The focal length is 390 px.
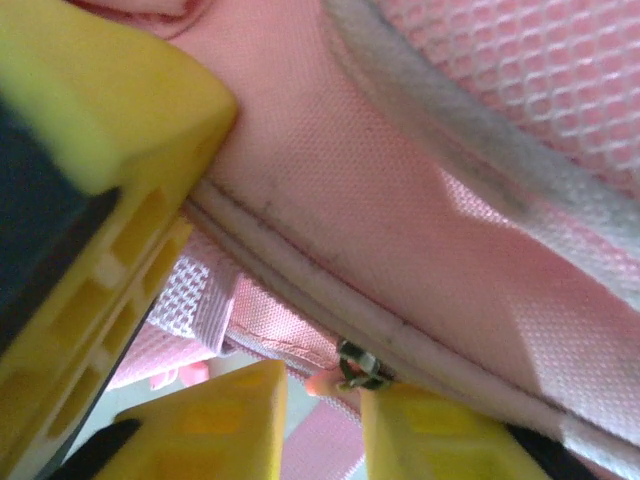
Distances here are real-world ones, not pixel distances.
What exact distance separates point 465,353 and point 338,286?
2.4cm

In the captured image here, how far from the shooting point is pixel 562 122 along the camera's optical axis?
0.173 feet

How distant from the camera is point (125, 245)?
46mm

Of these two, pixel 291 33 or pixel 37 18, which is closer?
pixel 37 18

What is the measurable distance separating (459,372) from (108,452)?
56 millimetres

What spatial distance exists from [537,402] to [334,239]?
1.66 inches

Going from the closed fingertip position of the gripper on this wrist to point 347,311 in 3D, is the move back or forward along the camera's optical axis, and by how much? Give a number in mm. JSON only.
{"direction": "back", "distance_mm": 24}

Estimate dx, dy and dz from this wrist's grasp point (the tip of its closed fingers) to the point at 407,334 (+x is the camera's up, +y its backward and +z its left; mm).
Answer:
(18, 26, -14)

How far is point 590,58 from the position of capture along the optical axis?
0.052 metres

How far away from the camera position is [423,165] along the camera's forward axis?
0.061 metres

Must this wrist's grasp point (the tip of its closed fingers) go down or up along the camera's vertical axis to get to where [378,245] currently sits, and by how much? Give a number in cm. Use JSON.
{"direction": "up", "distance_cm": 3.3}

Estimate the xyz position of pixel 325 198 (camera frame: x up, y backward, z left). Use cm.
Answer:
(0.6, -6.2, -0.1)

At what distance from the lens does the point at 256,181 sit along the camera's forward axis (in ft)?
0.210

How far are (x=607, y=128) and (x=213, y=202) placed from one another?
0.194 feet

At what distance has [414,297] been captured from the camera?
2.63 inches

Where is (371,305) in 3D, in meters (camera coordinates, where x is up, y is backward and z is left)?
(-0.012, -0.070, -0.010)

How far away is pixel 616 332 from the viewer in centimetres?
6.0

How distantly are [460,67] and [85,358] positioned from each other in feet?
0.204

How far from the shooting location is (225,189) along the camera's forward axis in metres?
0.066

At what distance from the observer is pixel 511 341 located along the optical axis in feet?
0.208

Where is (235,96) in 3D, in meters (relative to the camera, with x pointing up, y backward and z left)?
(0.026, -0.071, 0.015)

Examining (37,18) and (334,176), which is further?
(334,176)

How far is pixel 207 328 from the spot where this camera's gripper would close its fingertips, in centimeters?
3.1

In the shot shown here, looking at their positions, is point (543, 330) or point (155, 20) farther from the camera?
point (155, 20)

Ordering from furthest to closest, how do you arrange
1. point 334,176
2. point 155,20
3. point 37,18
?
point 155,20, point 334,176, point 37,18

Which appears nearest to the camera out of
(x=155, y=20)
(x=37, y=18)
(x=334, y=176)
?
(x=37, y=18)

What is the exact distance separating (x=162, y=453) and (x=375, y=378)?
0.040m
